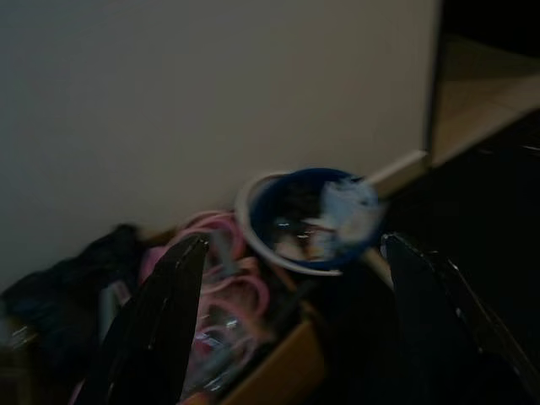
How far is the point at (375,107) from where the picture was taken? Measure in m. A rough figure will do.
0.87
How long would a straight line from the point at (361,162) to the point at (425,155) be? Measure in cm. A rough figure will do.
24
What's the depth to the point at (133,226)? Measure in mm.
739
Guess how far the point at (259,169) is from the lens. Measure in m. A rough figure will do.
0.82
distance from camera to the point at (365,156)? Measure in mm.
956
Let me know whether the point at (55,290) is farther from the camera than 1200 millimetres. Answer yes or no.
no
